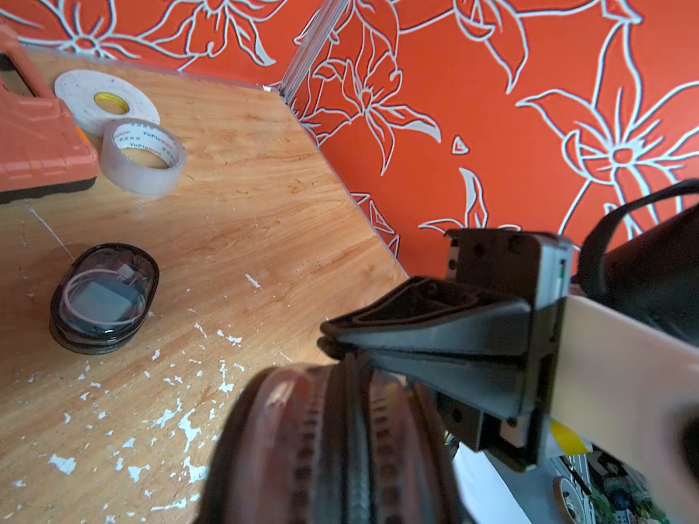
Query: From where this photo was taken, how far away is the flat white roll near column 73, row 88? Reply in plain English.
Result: I'd say 39.1 cm.
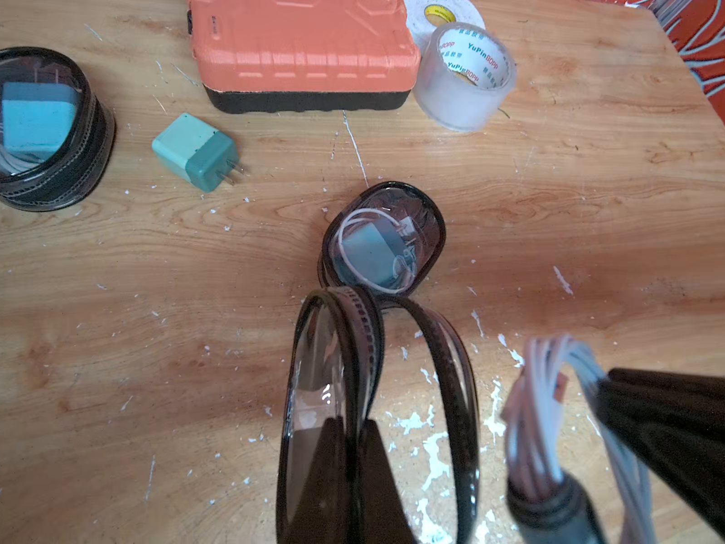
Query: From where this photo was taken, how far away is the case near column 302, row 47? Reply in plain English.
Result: I'd say 26.1 cm.
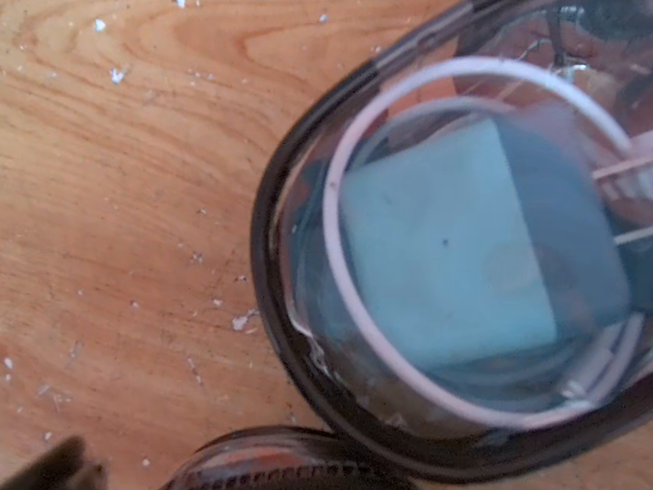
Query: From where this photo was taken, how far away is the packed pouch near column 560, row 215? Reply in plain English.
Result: I'd say 9.3 cm.
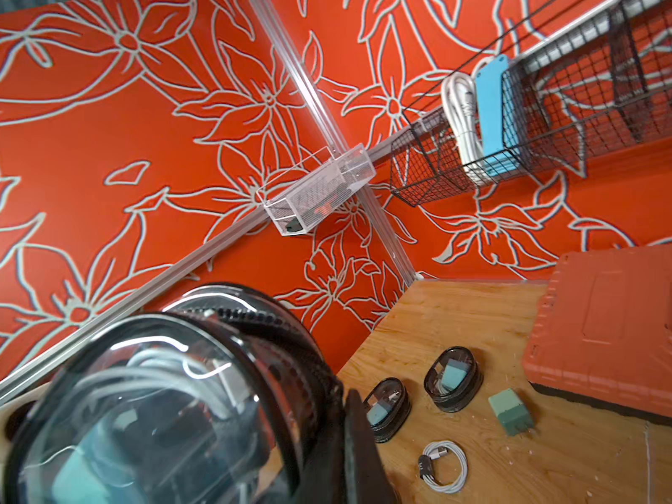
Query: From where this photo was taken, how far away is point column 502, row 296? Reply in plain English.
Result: I'd say 61.5 cm.
